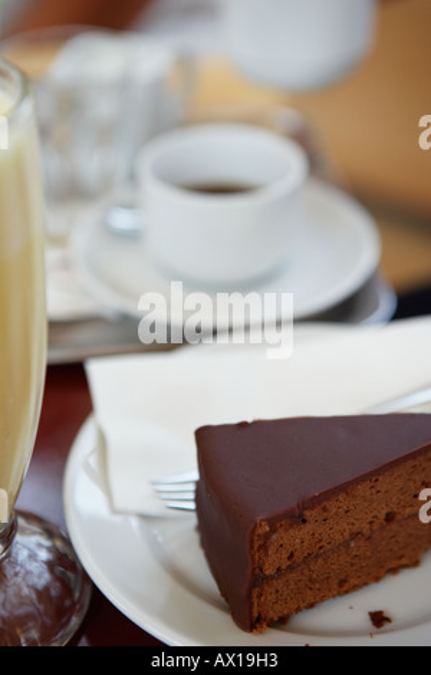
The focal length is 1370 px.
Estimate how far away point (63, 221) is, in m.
0.675
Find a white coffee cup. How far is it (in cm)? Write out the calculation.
Pixel: (224, 214)
Edges: (155, 262), (290, 141)
Apparent size = √((290 - 155)² + (262 - 141)²) = 181 px
Real size ≈ 8.1 cm
Distance = focal length · real size / apparent size = 1370 · 8.1 / 181 = 61.3 cm
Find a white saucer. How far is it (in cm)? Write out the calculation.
Pixel: (306, 276)
Edges: (76, 273), (378, 247)
Apparent size = √((378 - 76)² + (273 - 247)²) = 303 px
Real size ≈ 14.1 cm
Distance = focal length · real size / apparent size = 1370 · 14.1 / 303 = 63.8 cm
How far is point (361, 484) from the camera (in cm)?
45.9
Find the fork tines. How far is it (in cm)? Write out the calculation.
Pixel: (177, 490)
Edges: (153, 486), (194, 493)
Apparent size = √((194 - 153)² + (493 - 486)²) = 42 px
Real size ≈ 1.5 cm
Distance = focal length · real size / apparent size = 1370 · 1.5 / 42 = 48.9 cm
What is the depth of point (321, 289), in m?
0.612
